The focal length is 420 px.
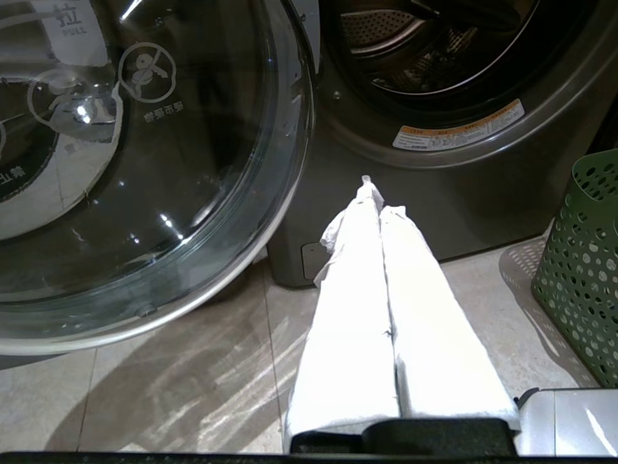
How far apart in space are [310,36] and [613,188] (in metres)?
0.669

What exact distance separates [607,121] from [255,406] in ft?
2.854

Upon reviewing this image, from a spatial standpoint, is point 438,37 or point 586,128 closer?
point 586,128

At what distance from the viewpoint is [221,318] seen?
0.877 m

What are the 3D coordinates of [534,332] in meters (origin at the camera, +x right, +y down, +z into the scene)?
(0.452, 0.202, 0.797)

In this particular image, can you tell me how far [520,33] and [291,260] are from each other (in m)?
0.591

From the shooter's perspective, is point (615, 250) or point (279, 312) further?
point (279, 312)

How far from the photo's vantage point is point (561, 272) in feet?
2.384

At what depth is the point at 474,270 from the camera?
91.8 centimetres

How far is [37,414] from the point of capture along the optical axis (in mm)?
761

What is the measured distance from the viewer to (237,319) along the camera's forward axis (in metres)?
0.872

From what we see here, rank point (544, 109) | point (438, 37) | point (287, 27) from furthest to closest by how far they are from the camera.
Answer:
point (438, 37) → point (544, 109) → point (287, 27)

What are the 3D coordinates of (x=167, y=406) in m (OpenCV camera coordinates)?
(-0.250, 0.310, 0.750)

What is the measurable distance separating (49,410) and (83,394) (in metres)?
0.056

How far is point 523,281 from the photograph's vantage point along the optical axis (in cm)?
88.5

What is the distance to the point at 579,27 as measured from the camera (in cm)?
62.7

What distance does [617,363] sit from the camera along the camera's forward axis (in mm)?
638

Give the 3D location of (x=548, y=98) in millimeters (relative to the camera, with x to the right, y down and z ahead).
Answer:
(418, -233, 695)

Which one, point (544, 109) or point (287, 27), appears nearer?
point (287, 27)

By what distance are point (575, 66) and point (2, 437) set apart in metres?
1.158

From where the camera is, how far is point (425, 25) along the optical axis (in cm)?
106.5

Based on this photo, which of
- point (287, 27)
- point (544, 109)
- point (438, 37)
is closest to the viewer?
point (287, 27)

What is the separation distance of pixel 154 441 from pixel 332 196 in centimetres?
51.1
